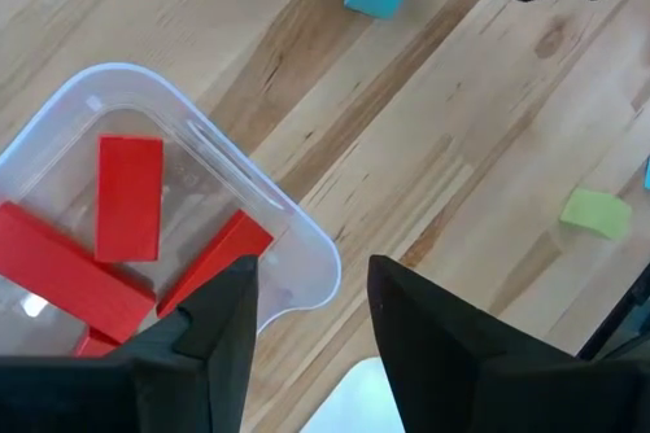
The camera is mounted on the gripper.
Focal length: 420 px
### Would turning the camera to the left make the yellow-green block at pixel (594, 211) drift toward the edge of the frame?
yes

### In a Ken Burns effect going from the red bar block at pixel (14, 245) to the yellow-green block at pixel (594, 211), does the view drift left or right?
right

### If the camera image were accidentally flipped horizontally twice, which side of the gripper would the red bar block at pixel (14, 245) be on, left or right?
left

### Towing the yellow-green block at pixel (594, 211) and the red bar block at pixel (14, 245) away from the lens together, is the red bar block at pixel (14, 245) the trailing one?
yes

